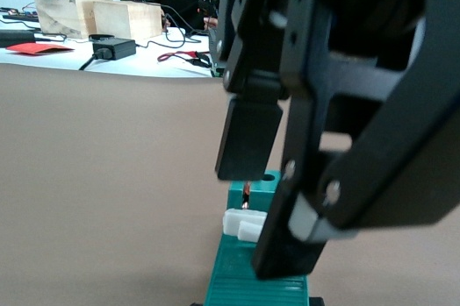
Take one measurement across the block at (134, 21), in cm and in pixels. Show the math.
Actual size ≈ 17.4 cm
Endpoints: (96, 21), (161, 21)
Apparent size = 161 - 96 = 65 px
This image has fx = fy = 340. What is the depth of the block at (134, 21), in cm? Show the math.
Depth = focal length × actual size / apparent size = 340 × 17.4 / 65 = 91.0 cm
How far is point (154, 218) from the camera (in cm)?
22.5
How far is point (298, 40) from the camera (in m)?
0.09
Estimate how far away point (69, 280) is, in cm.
17.3
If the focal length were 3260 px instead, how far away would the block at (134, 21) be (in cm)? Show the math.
Depth = focal length × actual size / apparent size = 3260 × 17.4 / 65 = 872.7 cm
